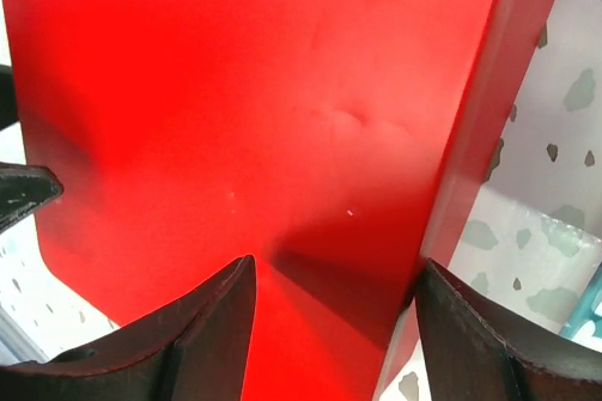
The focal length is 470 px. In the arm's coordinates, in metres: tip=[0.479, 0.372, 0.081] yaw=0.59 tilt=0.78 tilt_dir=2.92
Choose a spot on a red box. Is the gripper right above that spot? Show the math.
Red box: pixel (242, 85)
Spot straight below the gripper: (334, 268)
Offset right in the picture: about -0.025 m
Offset up in the picture: about 0.056 m
Picture right, in the arm's axes = (cos(yaw), sin(yaw)) = (cos(0.59), sin(0.59)) = (0.831, 0.556)
Picture up, in the arm's axes = (-sin(yaw), cos(yaw)) = (-0.556, 0.831)
Move = offset right * picture right + offset up * picture up = -0.025 * (0.831, 0.556) + 0.056 * (-0.556, 0.831) = (-0.052, 0.033) m
New position = tip + move = (0.479, 0.372) + (-0.052, 0.033) = (0.427, 0.405) m
Distance to move = sqrt((-0.052)^2 + 0.033^2) = 0.062 m
Lined up (within 0.02 m)? 0.062 >= 0.02, so no
